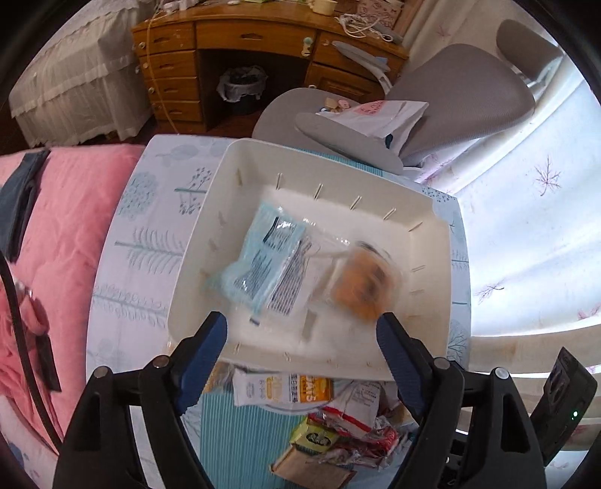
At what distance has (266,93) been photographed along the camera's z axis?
1.198 m

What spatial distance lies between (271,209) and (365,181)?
132 millimetres

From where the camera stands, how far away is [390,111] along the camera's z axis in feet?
1.616

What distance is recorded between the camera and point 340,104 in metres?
0.687

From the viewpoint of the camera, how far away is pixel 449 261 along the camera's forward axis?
267 mm

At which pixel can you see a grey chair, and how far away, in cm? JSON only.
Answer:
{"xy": [443, 90], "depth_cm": 40.2}

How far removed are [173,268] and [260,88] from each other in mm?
1258

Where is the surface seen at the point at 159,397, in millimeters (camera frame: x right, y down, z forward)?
(-44, 45, 53)

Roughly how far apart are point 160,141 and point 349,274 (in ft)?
1.304

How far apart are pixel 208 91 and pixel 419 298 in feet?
4.236

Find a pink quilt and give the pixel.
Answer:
(60, 226)

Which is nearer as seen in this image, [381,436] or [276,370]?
[276,370]

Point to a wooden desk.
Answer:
[240, 45]

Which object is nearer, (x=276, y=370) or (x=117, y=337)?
(x=276, y=370)

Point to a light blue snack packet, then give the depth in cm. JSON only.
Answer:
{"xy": [259, 260], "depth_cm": 27.3}

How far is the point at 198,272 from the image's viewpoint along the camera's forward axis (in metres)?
0.245

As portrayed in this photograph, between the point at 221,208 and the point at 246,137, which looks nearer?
the point at 221,208

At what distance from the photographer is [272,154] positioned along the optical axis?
0.906 feet

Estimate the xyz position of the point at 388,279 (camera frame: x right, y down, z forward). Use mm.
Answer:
(119, 33, 290)

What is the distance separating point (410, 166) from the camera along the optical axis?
1.653 feet

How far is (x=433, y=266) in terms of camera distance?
11.73 inches

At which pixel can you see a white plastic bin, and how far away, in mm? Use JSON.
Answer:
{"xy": [240, 166], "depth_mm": 295}
